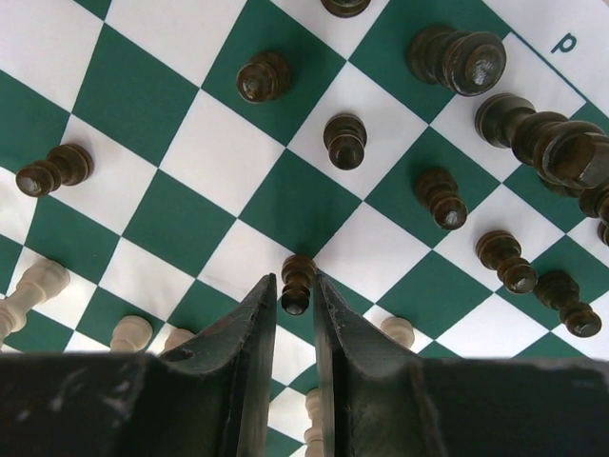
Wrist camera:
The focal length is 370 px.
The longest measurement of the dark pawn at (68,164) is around 2.8 centimeters.
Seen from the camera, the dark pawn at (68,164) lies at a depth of 13.8 centimeters.
